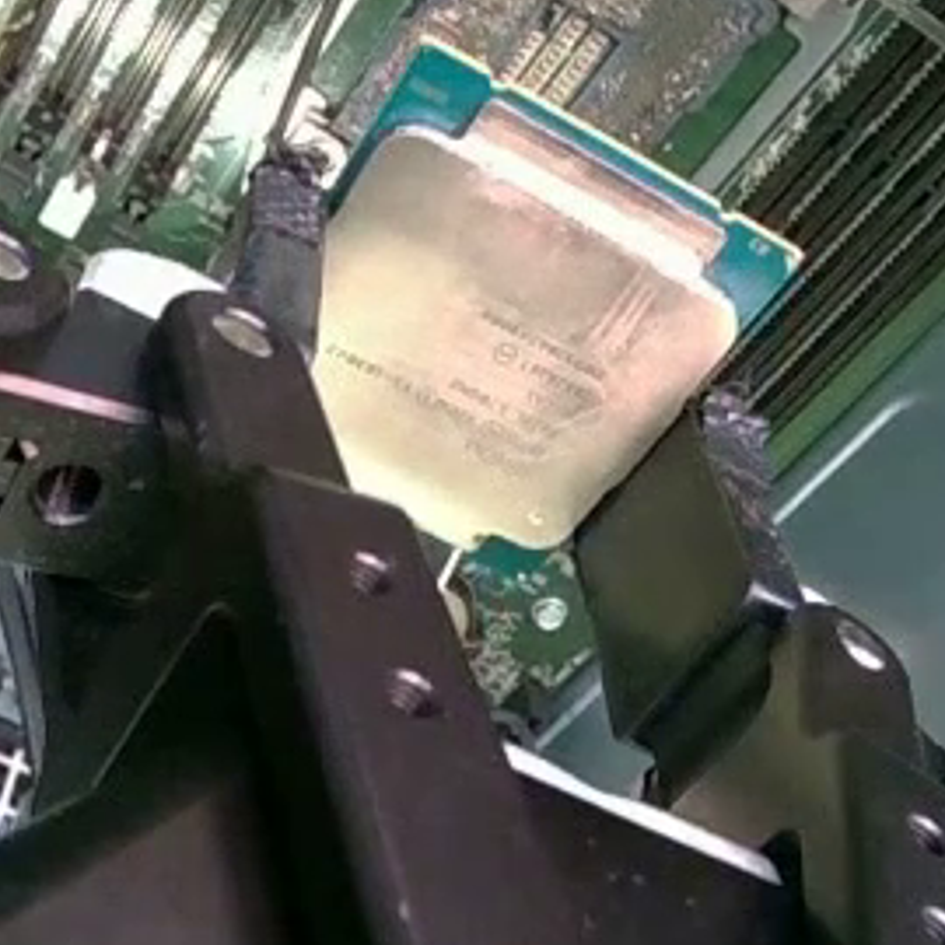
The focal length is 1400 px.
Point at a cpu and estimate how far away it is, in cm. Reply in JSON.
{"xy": [540, 327], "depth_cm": 14.2}
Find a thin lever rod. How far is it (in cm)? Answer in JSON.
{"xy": [943, 40], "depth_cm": 20.1}
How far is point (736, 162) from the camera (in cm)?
24.1
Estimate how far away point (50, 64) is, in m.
0.233
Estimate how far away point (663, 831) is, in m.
0.092
